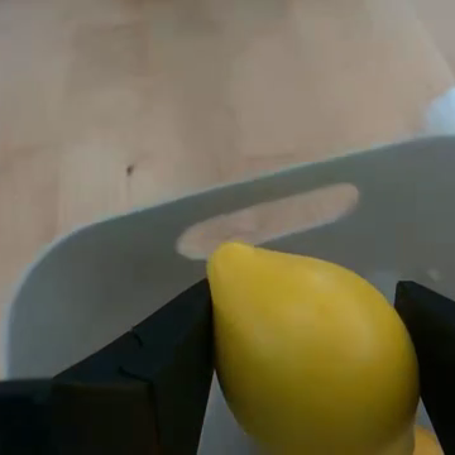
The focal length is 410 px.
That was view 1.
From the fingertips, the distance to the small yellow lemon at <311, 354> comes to 3.4 centimeters.
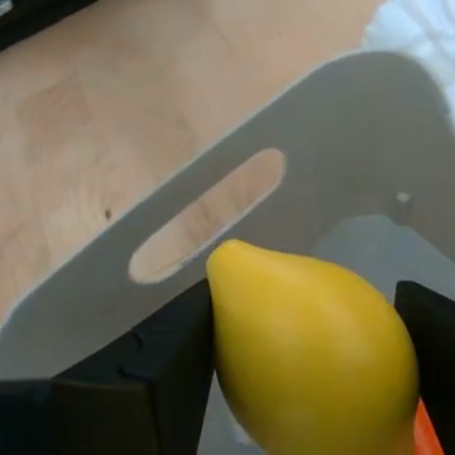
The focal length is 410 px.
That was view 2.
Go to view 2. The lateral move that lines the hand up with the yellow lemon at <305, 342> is 0.5 centimeters left.
